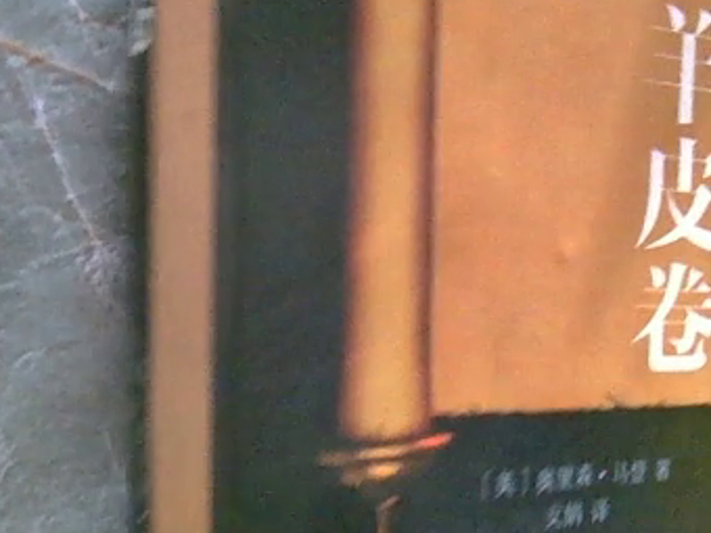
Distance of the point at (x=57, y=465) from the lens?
91 mm.
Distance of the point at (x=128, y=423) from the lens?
95 mm.
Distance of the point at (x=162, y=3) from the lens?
91 mm.
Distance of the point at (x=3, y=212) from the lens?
90 mm.
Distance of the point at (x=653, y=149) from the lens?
115 mm.
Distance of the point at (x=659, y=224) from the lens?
115 mm.
